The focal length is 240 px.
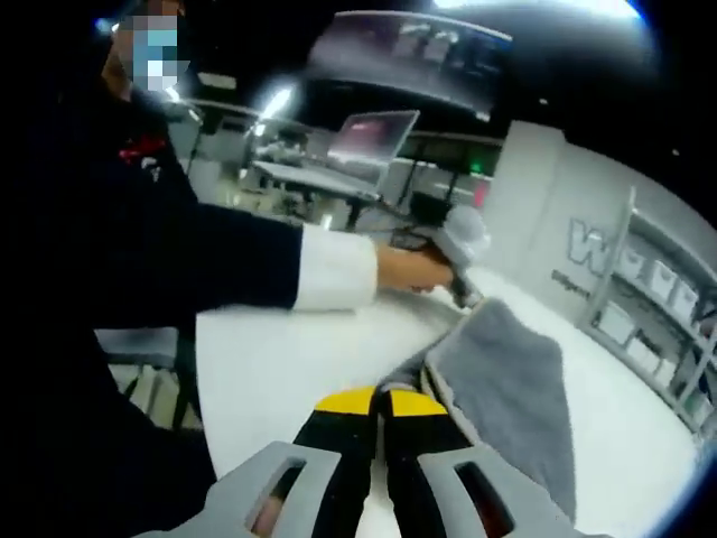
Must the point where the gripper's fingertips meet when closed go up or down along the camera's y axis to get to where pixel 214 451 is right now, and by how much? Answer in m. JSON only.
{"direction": "down", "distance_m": 0.039}

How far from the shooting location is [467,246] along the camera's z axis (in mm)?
300

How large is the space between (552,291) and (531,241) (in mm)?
626

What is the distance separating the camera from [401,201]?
4478mm

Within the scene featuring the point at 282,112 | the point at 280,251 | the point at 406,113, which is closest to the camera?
the point at 280,251

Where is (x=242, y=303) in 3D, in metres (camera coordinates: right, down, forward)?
(-0.125, 0.022, 0.203)

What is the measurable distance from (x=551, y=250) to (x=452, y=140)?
2.711 metres

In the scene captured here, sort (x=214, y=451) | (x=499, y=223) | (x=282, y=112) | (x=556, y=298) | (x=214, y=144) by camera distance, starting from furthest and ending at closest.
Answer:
(x=282, y=112), (x=214, y=144), (x=499, y=223), (x=556, y=298), (x=214, y=451)

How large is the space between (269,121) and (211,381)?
5.011 m

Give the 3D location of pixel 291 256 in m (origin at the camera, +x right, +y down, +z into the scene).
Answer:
(-0.074, -0.021, 0.207)

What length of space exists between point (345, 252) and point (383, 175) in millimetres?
354

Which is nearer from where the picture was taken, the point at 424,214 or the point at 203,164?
the point at 203,164

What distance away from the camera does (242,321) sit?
0.192m

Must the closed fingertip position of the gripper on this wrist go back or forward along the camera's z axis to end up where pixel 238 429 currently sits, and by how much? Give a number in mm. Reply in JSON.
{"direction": "back", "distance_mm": 25}

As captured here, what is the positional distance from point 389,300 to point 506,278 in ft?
8.149

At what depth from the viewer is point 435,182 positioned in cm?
392.7

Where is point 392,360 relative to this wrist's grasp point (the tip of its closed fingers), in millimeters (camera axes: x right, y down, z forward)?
(8, 24, 96)

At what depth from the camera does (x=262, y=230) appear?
198 mm

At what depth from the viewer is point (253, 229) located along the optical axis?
193 millimetres

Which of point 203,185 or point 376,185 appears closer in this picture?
point 376,185

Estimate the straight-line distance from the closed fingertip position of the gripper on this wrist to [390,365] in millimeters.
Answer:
91

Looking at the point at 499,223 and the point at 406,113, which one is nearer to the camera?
the point at 406,113

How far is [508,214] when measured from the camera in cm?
232.8

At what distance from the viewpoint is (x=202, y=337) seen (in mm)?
152

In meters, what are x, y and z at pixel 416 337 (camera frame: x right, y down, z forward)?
(0.052, 0.070, 0.278)

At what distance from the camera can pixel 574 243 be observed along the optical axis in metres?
1.896

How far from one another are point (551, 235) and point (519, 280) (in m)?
0.666
